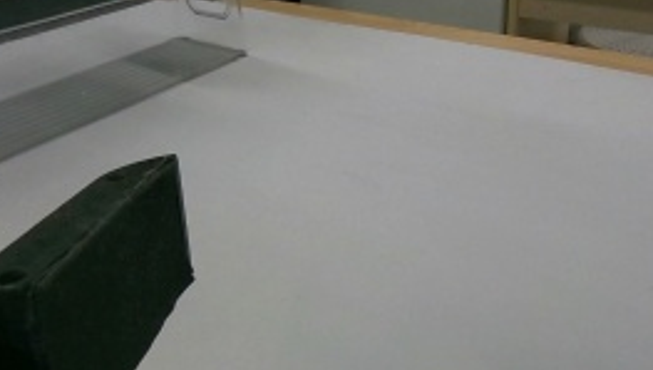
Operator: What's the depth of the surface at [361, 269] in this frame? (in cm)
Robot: 23.3
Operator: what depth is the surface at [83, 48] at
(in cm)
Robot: 38.5
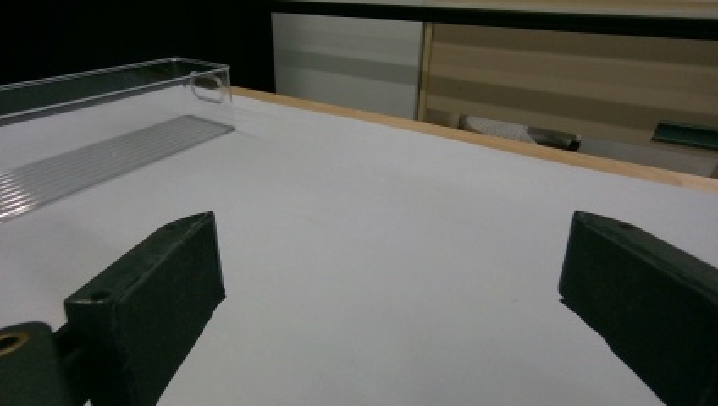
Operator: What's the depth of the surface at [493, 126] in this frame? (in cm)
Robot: 191.8
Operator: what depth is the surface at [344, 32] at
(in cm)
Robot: 154.6
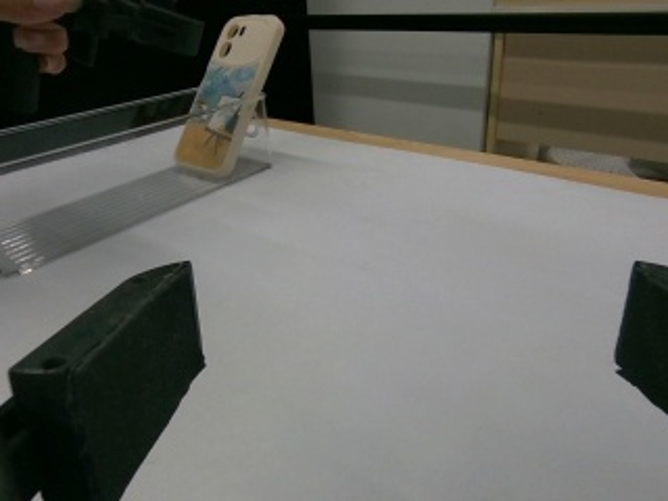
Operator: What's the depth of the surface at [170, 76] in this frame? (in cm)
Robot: 129.8
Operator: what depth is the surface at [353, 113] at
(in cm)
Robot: 177.3
